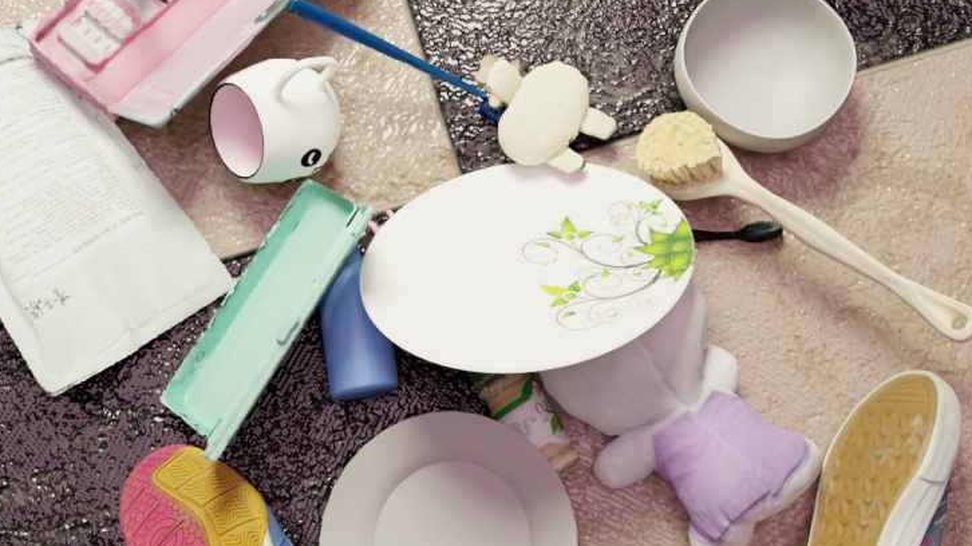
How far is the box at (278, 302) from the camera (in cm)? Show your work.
Edge pixels: (344, 197), (191, 427)
Physical size: about 18.6 cm
Size in pixels = sqrt((344 - 191)^2 + (427 - 197)^2) = 276 px
Focal length: about 1230 px
Depth = focal length * physical size / size in pixels = 1230 * 18.6 / 276 = 82.9 cm
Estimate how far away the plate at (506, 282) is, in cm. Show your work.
Edge pixels: (362, 267), (694, 267)
Physical size: about 22.9 cm
Size in pixels = 694 - 362 = 332 px
Depth = focal length * physical size / size in pixels = 1230 * 22.9 / 332 = 84.8 cm
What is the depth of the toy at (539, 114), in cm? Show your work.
Edge pixels: (497, 122), (616, 123)
Physical size: about 9.0 cm
Size in pixels = sqrt((616 - 497)^2 + (123 - 122)^2) = 119 px
Depth = focal length * physical size / size in pixels = 1230 * 9.0 / 119 = 93.0 cm
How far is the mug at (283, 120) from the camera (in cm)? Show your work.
Edge pixels: (209, 120), (342, 120)
Physical size: about 9.6 cm
Size in pixels = 342 - 209 = 133 px
Depth = focal length * physical size / size in pixels = 1230 * 9.6 / 133 = 88.8 cm
